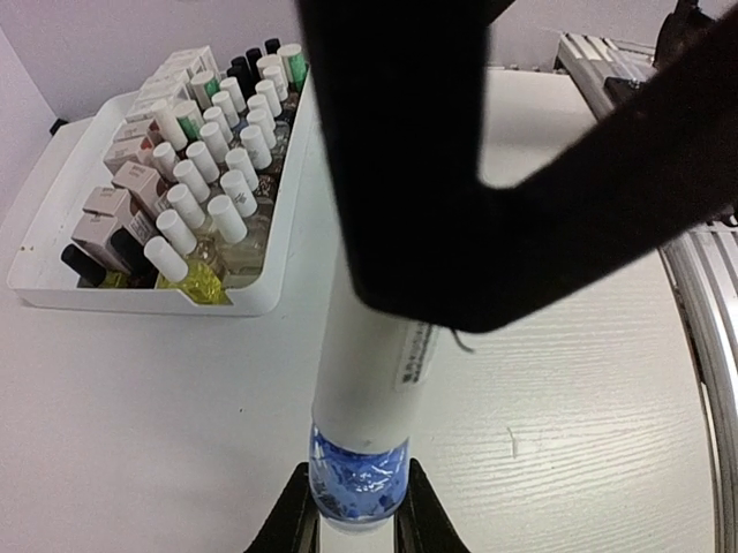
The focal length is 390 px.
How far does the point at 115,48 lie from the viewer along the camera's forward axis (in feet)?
1.291

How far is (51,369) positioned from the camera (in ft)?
0.825

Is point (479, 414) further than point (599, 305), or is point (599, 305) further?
point (599, 305)

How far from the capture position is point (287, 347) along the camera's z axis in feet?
0.809

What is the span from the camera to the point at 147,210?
0.258 metres

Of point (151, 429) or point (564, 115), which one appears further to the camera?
point (564, 115)

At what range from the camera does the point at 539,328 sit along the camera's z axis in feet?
0.770

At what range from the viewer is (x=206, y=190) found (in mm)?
263

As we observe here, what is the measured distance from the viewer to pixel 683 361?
0.679ft

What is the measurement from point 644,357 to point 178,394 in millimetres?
316

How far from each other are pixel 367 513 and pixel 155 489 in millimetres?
217

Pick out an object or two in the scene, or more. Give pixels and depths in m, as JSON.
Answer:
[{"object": "small polish bottle", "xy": [358, 472], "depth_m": 0.058}]

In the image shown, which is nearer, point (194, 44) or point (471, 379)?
point (471, 379)

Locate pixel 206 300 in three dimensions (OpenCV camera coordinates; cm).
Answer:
(-10.2, 2.1, 25.1)

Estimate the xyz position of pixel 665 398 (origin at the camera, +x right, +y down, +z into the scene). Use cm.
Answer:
(20.6, 8.6, 19.7)

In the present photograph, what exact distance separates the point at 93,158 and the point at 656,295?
1.857 ft

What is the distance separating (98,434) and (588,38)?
66.7cm

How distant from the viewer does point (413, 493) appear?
73 millimetres
